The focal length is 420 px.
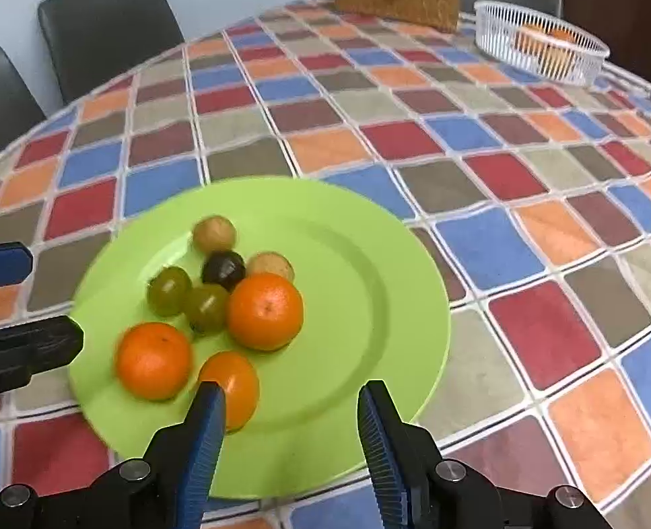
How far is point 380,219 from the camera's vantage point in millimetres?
275

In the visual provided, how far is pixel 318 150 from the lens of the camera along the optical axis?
1.208ft

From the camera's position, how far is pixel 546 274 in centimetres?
27.4

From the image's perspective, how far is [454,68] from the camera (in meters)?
0.544

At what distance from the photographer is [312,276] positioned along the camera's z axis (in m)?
0.258

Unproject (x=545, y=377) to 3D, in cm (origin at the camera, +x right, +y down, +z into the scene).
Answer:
(13.3, 6.6, 21.7)

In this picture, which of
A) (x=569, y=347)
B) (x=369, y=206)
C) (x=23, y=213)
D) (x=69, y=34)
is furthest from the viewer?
(x=69, y=34)

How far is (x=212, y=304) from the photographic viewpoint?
0.708 ft

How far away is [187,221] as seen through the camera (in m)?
0.276

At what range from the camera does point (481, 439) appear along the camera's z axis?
0.633ft

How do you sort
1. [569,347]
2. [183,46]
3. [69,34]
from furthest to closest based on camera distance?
[69,34]
[183,46]
[569,347]

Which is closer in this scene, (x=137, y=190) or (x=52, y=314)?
(x=52, y=314)

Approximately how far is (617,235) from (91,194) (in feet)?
1.556

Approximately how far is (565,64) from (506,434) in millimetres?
615

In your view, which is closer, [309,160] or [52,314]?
[52,314]

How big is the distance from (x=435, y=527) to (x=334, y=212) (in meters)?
0.234

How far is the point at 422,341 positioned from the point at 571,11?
7.392 feet

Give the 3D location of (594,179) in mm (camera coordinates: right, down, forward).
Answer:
(285, -91, 366)

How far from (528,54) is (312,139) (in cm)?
45.5

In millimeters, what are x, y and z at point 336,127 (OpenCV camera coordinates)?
(12, -136, 399)

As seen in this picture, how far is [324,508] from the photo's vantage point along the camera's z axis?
0.169 m

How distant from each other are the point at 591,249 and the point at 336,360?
23.6 cm

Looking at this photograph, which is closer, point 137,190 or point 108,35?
point 137,190
